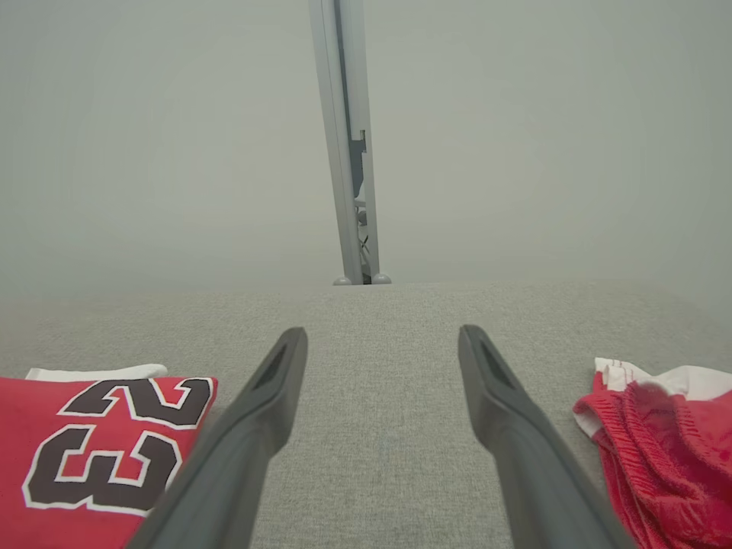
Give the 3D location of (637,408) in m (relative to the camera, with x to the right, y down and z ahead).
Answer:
(0.151, 0.074, 0.198)

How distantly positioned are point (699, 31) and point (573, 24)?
18.4 cm

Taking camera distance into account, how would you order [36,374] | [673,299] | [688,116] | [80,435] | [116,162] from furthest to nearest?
[116,162] → [688,116] → [673,299] → [36,374] → [80,435]

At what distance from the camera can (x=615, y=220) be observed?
0.655 meters

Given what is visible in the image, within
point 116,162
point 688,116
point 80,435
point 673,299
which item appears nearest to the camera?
point 80,435

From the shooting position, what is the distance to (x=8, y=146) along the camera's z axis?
0.672 m

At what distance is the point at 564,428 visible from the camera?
0.733 feet

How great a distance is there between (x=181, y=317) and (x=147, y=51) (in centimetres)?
47.1

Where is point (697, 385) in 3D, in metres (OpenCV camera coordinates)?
(0.196, 0.065, 0.209)

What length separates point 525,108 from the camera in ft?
1.967

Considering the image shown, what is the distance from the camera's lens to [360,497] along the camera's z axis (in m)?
0.192

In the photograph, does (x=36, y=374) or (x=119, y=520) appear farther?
(x=36, y=374)

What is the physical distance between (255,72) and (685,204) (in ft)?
2.447

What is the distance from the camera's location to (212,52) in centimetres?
60.6

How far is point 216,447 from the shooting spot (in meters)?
0.067

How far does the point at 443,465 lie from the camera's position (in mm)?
206

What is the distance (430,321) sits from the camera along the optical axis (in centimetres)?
34.6

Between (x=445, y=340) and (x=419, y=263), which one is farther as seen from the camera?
(x=419, y=263)

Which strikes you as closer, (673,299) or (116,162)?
(673,299)

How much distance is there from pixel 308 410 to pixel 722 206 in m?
0.781

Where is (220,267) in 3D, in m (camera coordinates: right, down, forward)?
(-0.284, -0.013, 0.747)

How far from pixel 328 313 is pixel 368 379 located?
0.112 metres

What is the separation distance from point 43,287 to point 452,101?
0.872 m
